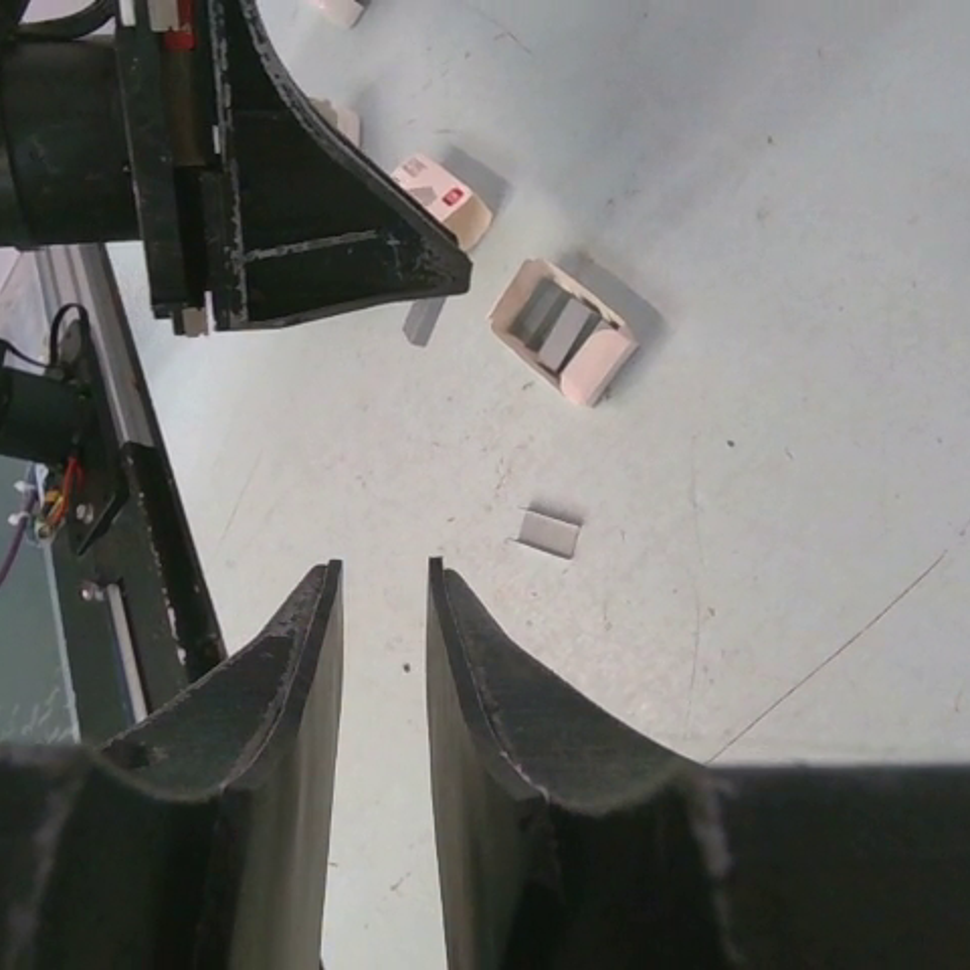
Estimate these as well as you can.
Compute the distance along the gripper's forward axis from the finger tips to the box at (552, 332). About 0.172 metres along the axis.
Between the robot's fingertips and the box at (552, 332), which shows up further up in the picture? The box at (552, 332) is further up in the picture.
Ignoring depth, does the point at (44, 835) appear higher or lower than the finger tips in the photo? In the photo, the point at (44, 835) appears lower than the finger tips.
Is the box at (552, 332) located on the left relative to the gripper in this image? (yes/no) No.
